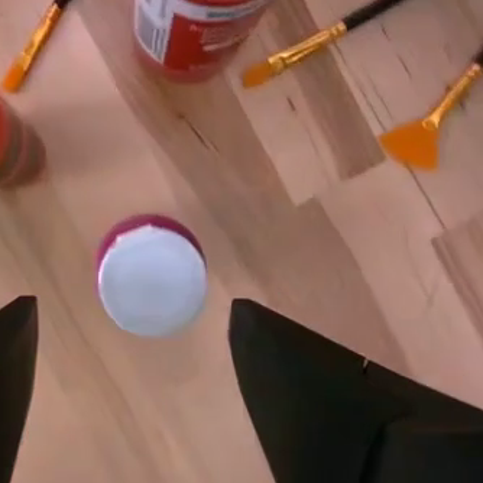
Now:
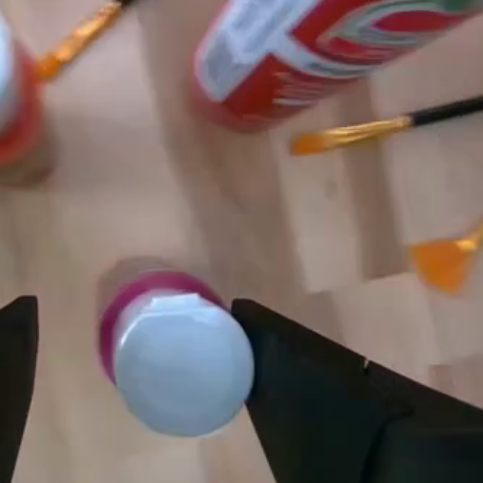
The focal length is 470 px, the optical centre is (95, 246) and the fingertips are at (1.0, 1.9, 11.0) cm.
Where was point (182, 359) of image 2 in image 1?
[146, 275]
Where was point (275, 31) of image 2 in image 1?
out of view
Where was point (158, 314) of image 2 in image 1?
[122, 247]
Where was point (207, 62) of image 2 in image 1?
[139, 33]
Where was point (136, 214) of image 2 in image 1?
[124, 178]
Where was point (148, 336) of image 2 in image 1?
[117, 265]
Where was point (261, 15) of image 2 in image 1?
out of view
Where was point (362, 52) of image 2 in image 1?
out of view
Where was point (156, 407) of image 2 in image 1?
[132, 314]
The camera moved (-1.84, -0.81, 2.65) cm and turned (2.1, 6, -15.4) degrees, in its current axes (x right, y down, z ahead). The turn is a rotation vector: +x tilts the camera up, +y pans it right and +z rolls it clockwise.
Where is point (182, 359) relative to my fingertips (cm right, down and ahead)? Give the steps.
Match in image 1: (146, 275)
Lens distortion: small
With the camera's turn undone = (146, 275) rotated by (-2.1, -6, 15.4) degrees = (85, 298)
Disparity in x = 85 - 182 = -97 px
Pixels from centre = 85 - 95 = -10 px
Depth = (focal length · move right - pixels from centre · move ahead) / disparity = (470 · (-1.84) - (-10) · 2.65) / (-97) = (-864.8 - (-26.5)) / (-97) = -838.3 / (-97) = 8.6 cm
Right of the camera = (x - centre x) · depth / focal length = (182 - 95) · 8.6 / 470 = 1.6 cm
Down from the camera = (y - centre y) · depth / focal length = (359 - 246) · 8.6 / 470 = 2.1 cm
From the fingertips = (right, down, depth) - fingertips = (1.6, 2.1, 8.6) - (1.0, 1.9, 11.0) = (0.6, 0.2, -2.4) cm
Between the fingers? yes
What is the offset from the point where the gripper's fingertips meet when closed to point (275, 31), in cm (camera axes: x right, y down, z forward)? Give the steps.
Match in image 1: out of view, so can't triangulate
Estimated depth ≈ 11.3 cm
Right of the camera = (x - centre x) · depth / focal length = (275 - 95) · 11.3 / 470 = 4.3 cm
Down from the camera = (y - centre y) · depth / focal length = (31 - 246) · 11.3 / 470 = -5.2 cm
From the fingertips = (right, down, depth) - fingertips = (4.3, -5.2, 11.3) - (1.0, 1.9, 11.0) = (3.3, -7.1, 0.3) cm
Between the fingers? no
